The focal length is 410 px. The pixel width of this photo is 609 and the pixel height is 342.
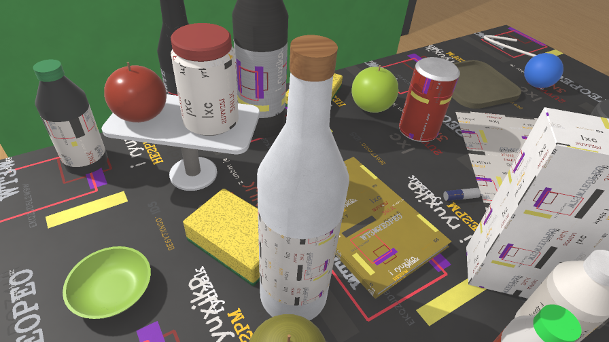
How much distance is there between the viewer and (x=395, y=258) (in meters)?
0.498

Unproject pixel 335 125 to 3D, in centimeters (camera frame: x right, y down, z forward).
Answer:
(5.2, -7.6, 69.9)

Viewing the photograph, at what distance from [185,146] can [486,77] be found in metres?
0.640

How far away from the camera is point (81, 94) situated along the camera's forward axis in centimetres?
52.8

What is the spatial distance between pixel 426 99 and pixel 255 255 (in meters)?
0.352

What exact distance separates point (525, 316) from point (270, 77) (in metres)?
0.423

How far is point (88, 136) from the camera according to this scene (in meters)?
0.553

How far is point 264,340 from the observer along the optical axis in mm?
361

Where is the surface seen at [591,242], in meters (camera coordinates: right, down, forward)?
(0.279, 0.070, 0.402)

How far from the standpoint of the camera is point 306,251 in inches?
13.86

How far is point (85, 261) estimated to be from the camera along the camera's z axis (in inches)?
18.13

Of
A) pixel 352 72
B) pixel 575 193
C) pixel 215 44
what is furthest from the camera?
pixel 352 72

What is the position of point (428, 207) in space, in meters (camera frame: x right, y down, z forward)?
(0.172, 0.052, 0.576)

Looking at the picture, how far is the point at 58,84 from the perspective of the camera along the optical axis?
1.649 ft

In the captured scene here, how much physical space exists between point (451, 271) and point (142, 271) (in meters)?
0.363

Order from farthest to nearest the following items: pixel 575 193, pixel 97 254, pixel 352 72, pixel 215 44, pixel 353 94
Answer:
pixel 352 72
pixel 353 94
pixel 97 254
pixel 215 44
pixel 575 193

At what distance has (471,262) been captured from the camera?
49.6 cm

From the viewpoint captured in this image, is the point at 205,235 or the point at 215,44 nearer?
the point at 215,44

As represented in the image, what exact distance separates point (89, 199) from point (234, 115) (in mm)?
233

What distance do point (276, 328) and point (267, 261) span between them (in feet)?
0.194

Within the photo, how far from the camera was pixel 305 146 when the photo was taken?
11.68 inches

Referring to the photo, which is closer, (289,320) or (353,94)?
(289,320)

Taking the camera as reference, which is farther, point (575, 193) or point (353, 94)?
point (353, 94)
